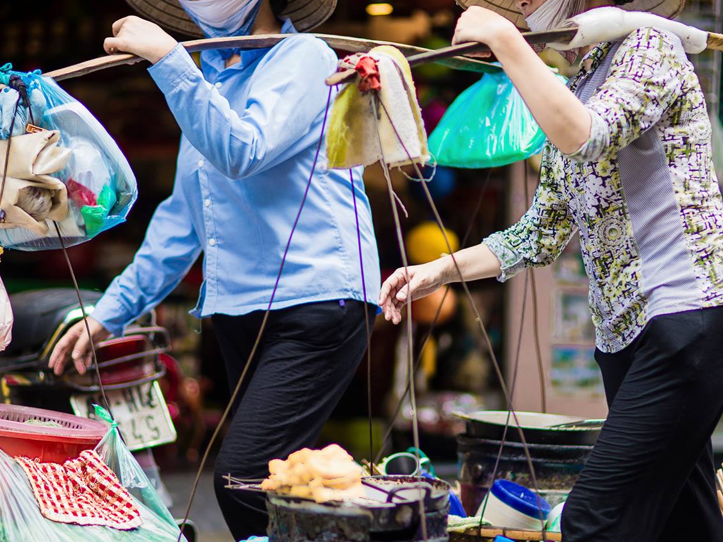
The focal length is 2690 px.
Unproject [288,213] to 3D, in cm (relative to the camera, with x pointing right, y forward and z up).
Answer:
(-17, 631, 14)

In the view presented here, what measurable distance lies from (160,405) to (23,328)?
1.67 ft

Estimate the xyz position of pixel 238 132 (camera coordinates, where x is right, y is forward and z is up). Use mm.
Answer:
(-262, 5704, 293)

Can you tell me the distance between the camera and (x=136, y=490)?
19.0 ft

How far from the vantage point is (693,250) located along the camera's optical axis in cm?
541

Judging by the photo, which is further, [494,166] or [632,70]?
[494,166]

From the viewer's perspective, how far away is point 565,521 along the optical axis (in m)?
5.43

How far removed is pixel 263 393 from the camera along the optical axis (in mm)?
6233

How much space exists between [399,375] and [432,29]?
1703mm

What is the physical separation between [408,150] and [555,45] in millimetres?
708

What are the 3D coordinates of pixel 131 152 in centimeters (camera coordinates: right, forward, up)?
(-117, 1367, 60)

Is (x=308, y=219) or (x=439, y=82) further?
(x=439, y=82)

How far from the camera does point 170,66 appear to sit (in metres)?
5.48

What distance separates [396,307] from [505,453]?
1.63 meters

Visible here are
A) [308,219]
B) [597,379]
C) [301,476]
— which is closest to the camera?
[301,476]

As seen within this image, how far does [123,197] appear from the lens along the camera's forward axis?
6.02 m

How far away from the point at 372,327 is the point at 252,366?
34cm

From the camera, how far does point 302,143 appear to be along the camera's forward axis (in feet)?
20.2

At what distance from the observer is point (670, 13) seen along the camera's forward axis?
6.16 metres

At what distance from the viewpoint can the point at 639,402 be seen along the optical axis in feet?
17.8

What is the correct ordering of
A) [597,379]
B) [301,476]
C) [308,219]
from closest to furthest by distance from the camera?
[301,476] → [308,219] → [597,379]

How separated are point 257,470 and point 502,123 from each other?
1517 mm

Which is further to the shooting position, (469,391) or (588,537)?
(469,391)
